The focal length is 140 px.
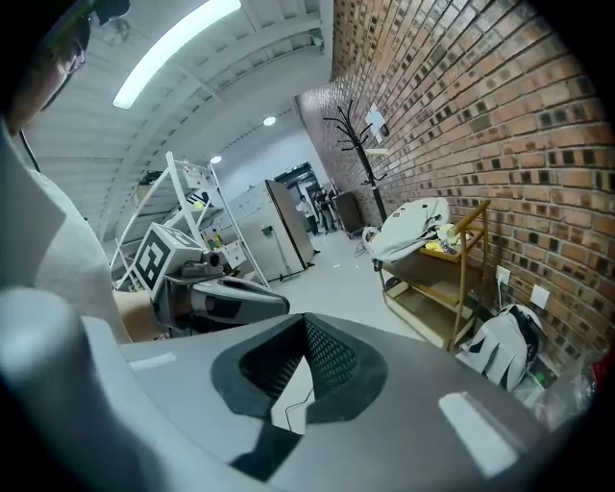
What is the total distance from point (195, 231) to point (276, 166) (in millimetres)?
5082

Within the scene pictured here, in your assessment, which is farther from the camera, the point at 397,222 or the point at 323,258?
the point at 323,258

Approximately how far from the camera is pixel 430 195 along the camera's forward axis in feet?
2.757

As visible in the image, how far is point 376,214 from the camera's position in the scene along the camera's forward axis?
7.429 feet

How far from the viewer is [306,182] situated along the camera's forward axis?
17.098 feet

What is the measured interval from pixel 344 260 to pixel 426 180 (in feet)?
5.986

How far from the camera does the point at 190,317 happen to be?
129 millimetres

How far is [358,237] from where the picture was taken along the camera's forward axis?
3.269m

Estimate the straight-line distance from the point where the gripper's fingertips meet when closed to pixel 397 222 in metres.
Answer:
0.829

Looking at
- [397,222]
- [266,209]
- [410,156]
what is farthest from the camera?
[266,209]

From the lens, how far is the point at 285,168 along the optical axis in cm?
514.1

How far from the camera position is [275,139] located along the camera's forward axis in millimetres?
4883

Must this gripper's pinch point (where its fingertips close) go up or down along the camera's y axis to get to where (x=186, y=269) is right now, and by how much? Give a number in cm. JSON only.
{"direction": "up", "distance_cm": 2.3}

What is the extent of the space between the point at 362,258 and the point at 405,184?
138.2 cm

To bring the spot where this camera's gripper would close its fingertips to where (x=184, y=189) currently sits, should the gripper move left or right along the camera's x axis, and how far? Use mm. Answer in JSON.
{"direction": "left", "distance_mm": 1186}

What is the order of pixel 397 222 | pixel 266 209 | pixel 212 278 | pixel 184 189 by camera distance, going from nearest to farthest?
1. pixel 212 278
2. pixel 397 222
3. pixel 184 189
4. pixel 266 209

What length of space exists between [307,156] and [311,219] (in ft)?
7.924

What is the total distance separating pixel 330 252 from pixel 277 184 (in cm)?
184.2

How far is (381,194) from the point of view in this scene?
172.9cm

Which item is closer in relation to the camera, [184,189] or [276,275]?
[184,189]

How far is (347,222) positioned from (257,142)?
16.177 feet

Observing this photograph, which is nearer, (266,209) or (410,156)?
(410,156)

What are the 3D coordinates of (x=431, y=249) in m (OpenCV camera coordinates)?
(0.516, 0.025, 0.491)

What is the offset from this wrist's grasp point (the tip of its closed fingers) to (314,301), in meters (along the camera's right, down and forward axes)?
(0.100, 0.672, 1.631)

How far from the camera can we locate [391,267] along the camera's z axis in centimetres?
89.2

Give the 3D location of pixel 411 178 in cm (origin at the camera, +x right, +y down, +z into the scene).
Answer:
(86.4, -54.0, 98.6)

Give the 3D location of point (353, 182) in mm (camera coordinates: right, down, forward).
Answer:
(951, -1274, 2796)
